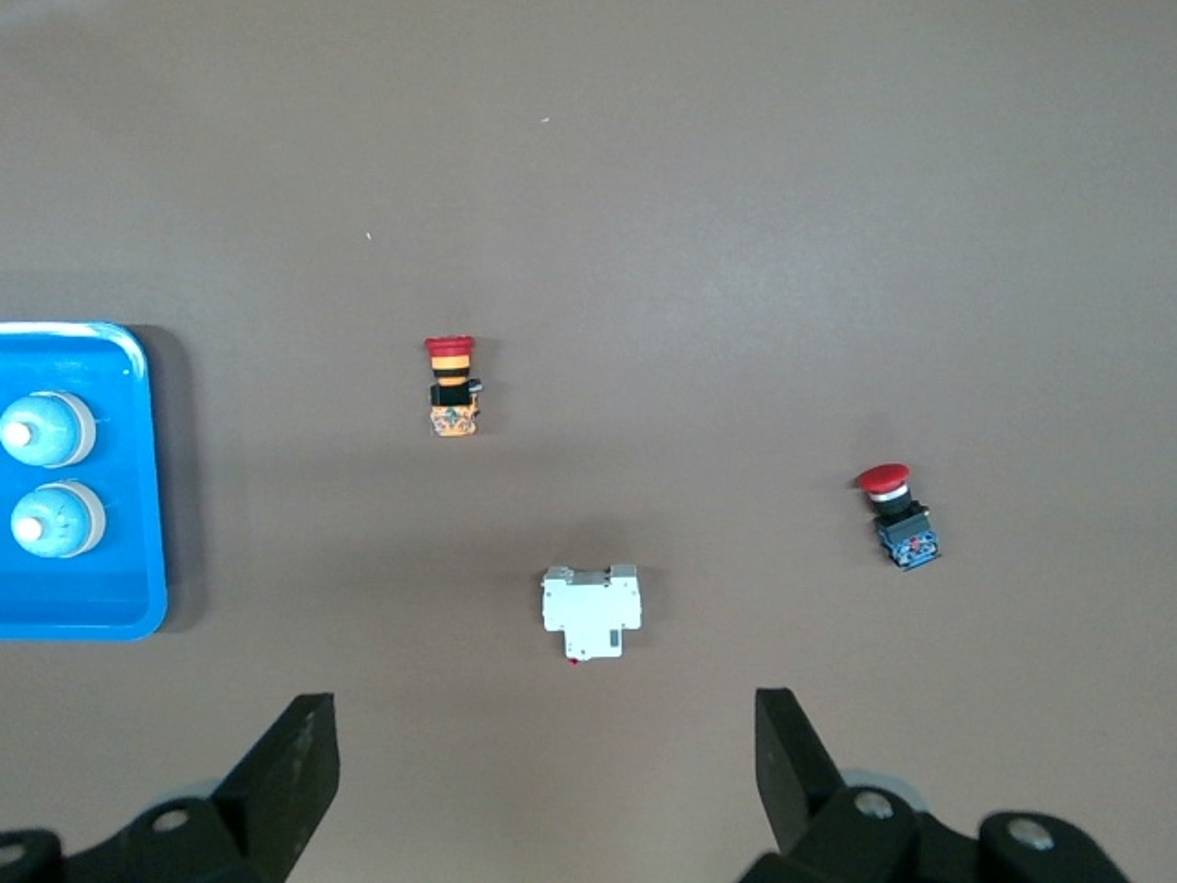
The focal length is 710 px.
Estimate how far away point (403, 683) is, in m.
0.61
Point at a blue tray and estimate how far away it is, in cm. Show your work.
Pixel: (103, 593)
Edge pixels: (83, 322), (83, 639)
Span in pixels = 639 - 322 = 317 px
Actual span ≈ 26.2 cm
Distance = focal length · actual span / span in pixels = 710 · 26.2 / 317 = 58.7 cm
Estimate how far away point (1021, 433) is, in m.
0.56
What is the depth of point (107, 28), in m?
0.56
